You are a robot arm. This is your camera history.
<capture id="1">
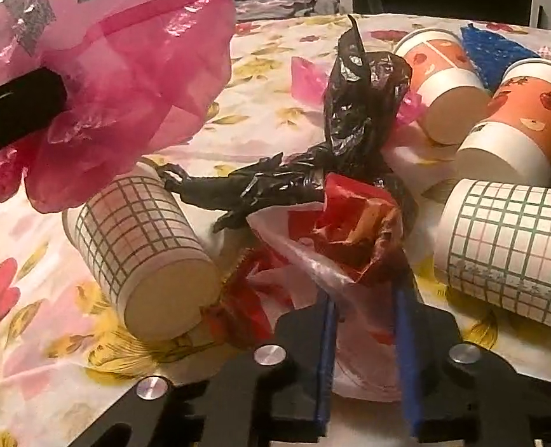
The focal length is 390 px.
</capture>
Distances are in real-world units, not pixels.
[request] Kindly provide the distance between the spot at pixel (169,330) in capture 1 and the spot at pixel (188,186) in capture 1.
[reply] They're about 7.5 centimeters apart.
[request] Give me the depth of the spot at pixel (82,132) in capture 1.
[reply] Somewhere near 11.1 centimeters.
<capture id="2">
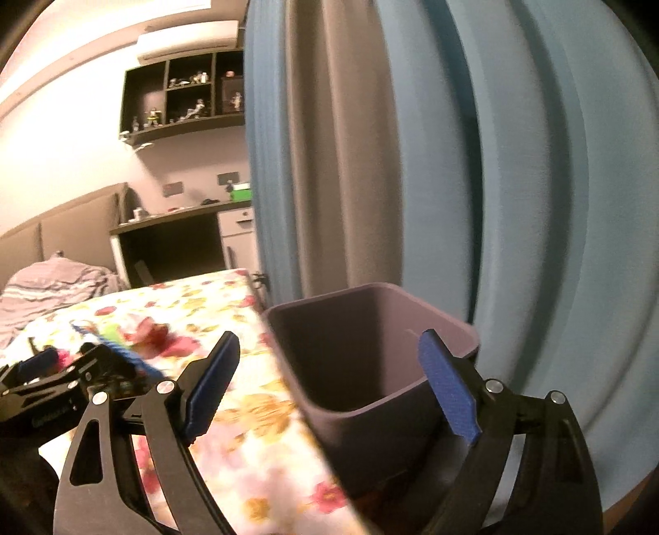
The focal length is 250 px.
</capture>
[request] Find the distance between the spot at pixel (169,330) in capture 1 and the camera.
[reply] The depth is 17.4 centimeters.
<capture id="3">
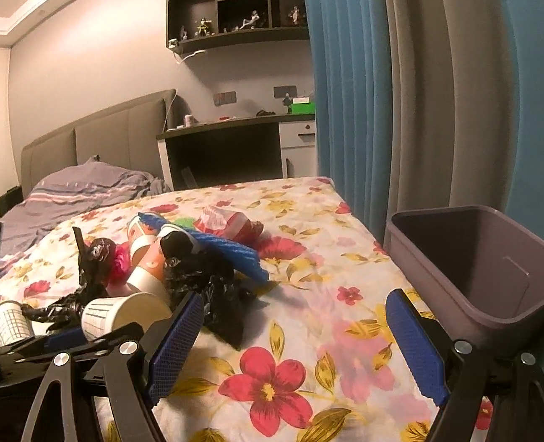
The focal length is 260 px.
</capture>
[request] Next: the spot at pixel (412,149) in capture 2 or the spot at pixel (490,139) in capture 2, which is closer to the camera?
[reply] Going with the spot at pixel (490,139) in capture 2.
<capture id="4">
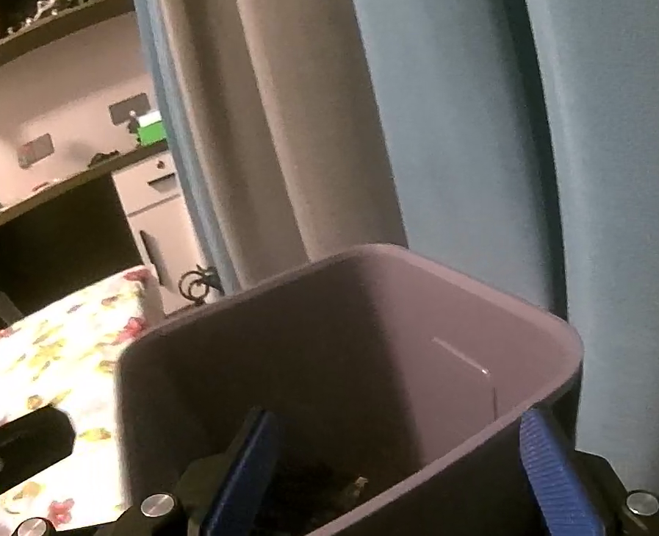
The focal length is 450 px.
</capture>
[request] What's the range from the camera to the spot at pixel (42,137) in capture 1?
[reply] That's 10.8 centimeters.
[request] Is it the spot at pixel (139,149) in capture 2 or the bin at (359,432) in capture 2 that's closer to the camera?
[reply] The bin at (359,432) in capture 2 is nearer the lens.
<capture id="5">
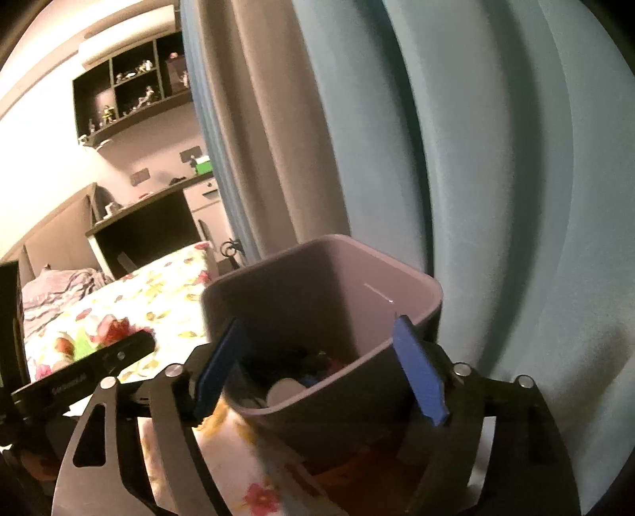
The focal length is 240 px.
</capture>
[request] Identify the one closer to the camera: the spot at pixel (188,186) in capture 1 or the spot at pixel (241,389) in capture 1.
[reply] the spot at pixel (241,389) in capture 1
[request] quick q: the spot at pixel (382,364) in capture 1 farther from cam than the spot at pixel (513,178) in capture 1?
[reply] No.
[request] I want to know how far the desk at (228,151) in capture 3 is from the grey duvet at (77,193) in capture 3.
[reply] Approximately 109.2 centimeters.
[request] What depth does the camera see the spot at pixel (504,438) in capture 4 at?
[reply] Somewhere near 17.1 centimeters.
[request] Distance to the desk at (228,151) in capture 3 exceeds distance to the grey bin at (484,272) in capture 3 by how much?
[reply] The desk at (228,151) in capture 3 is farther by 128.8 centimeters.
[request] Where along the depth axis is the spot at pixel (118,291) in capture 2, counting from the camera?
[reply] 111.8 centimeters, roughly.
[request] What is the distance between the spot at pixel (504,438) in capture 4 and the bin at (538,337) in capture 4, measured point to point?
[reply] Just about 7.8 centimeters.
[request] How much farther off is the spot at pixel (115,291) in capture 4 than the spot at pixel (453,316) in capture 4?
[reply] Around 28.0 centimeters deeper.
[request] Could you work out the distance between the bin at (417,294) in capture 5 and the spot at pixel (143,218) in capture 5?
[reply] Straight line: 169.5 centimeters.
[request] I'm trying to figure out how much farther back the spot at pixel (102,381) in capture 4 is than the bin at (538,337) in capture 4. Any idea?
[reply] Roughly 14.0 centimeters.
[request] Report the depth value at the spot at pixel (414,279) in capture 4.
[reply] I'd say 33.8 centimeters.
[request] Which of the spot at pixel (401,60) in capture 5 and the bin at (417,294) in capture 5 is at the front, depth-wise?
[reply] Closer: the spot at pixel (401,60) in capture 5
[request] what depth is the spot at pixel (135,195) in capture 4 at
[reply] Its depth is about 136.2 centimeters.
